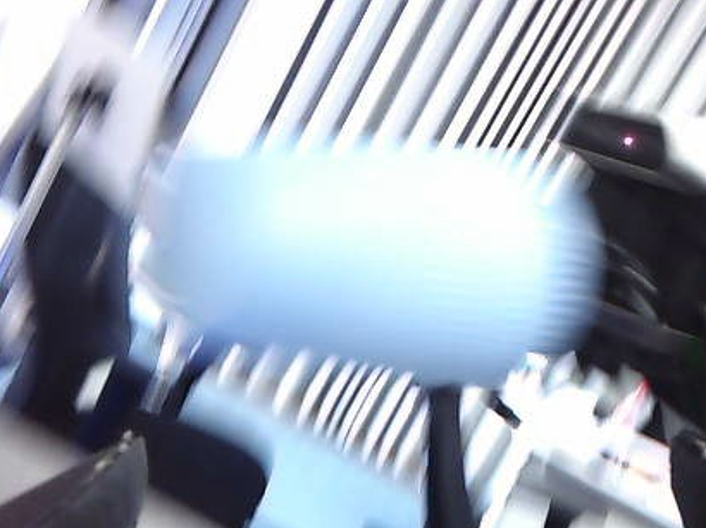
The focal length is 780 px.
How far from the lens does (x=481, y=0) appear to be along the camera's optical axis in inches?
106.18

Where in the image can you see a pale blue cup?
(377,282)

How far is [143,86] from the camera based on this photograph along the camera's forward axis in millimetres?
1224

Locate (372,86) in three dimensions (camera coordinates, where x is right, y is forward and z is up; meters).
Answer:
(0.070, 2.731, 0.611)

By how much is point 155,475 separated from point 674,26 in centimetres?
225.2

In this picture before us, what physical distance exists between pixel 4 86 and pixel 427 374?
127.1 centimetres

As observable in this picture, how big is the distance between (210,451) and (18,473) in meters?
0.92

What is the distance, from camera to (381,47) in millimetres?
2713

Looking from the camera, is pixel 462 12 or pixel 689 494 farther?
pixel 462 12

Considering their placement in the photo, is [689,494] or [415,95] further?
[415,95]

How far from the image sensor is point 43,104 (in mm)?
1304

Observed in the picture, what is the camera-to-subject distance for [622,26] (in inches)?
106.99

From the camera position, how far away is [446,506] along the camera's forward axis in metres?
1.51

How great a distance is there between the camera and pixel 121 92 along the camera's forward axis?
1252 millimetres

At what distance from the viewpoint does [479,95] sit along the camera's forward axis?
2.74 m

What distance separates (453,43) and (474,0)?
15.6cm

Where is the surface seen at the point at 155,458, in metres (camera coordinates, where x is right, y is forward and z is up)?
(-0.423, 1.704, -0.420)
